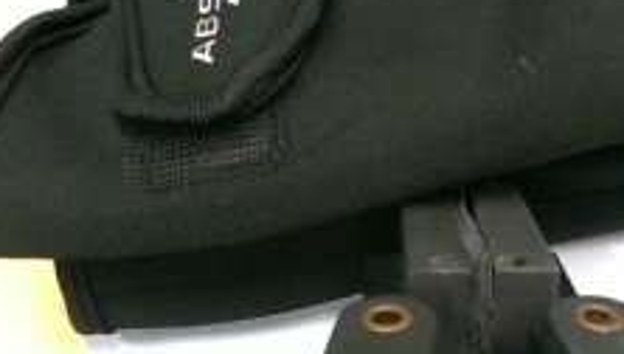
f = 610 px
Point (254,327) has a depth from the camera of 4.9 inches.
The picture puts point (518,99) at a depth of 3.8 inches.
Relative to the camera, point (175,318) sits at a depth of 4.9 inches.
